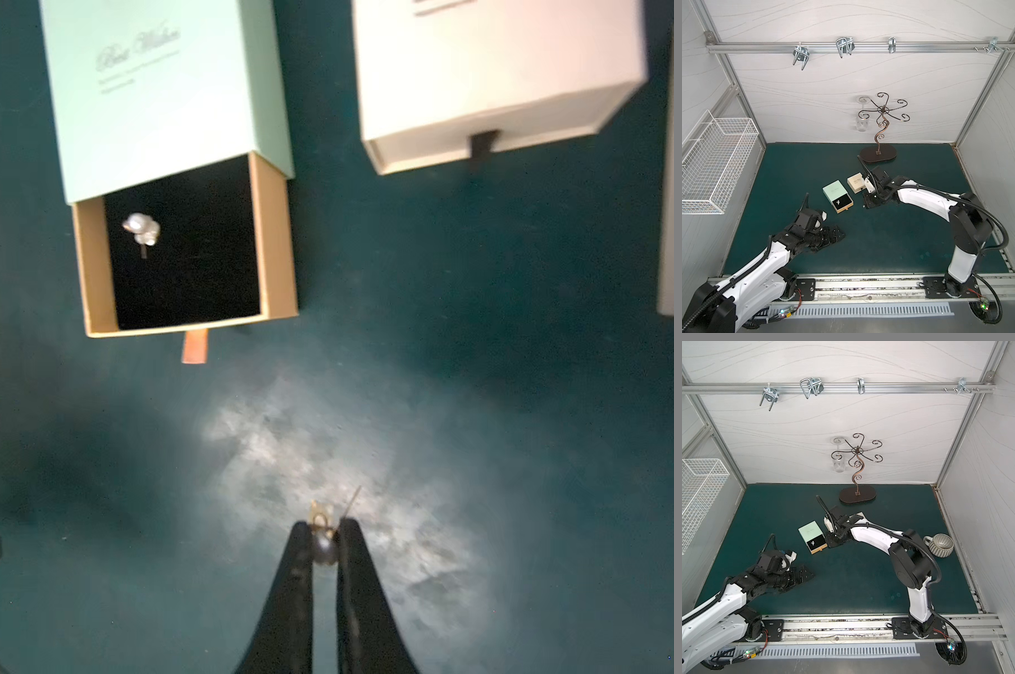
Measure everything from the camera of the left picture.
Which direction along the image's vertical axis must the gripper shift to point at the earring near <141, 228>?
up
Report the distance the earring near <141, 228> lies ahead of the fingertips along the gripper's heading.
4.1 inches
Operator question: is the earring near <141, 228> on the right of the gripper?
no
